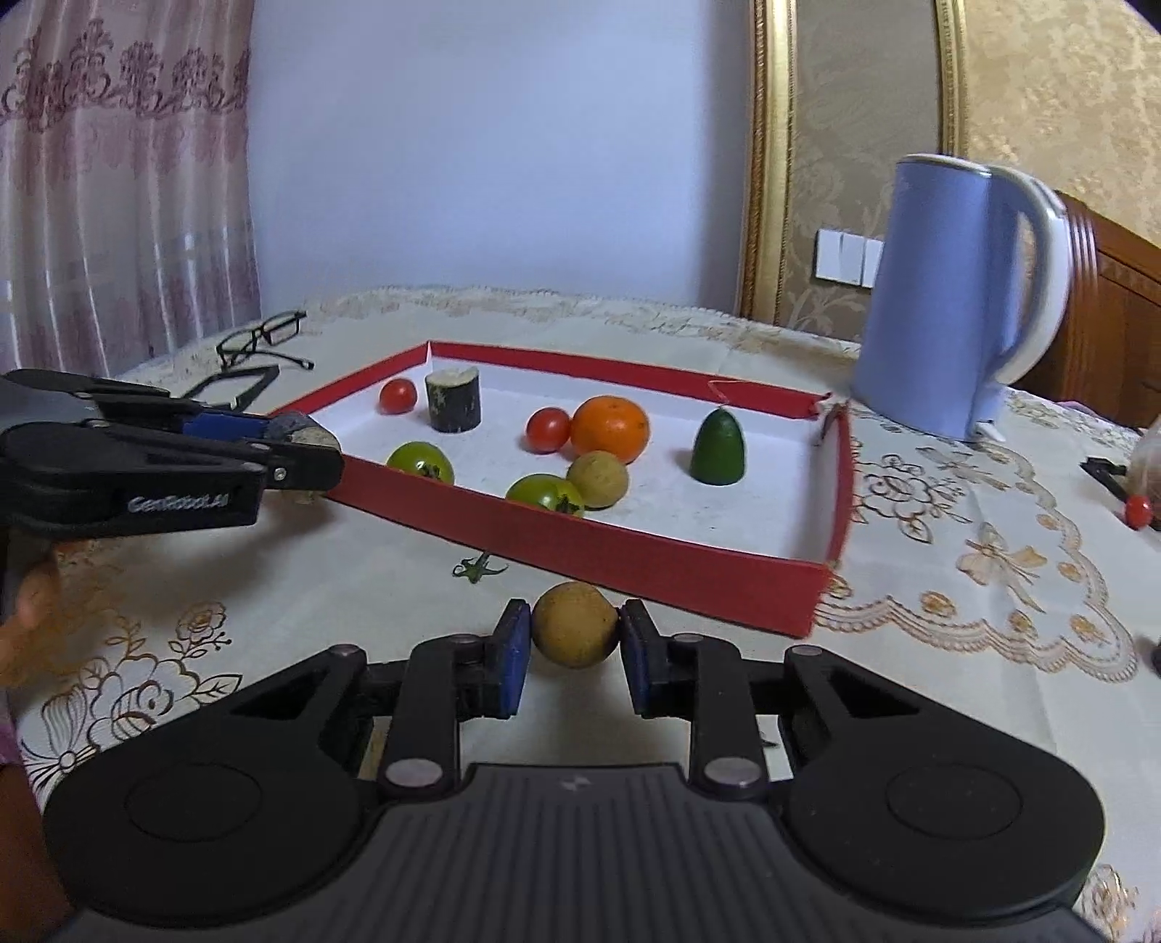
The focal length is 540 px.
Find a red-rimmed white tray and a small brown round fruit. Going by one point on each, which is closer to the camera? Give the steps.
Red-rimmed white tray: at (594, 542), depth ≈ 20.1 cm
Small brown round fruit: at (575, 624), depth ≈ 13.1 cm
Comparison: 13.1 < 20.1
Closer: small brown round fruit
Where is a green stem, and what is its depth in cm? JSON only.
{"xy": [479, 565], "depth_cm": 22.5}
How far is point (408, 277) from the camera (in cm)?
112.9
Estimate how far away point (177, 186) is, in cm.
91.2
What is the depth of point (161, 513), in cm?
11.7
